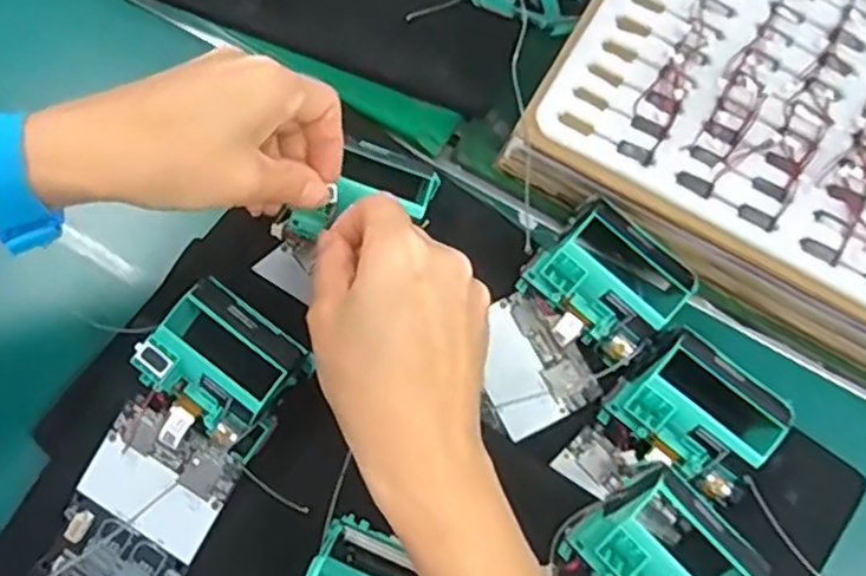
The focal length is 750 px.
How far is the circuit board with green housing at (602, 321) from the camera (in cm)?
37.5
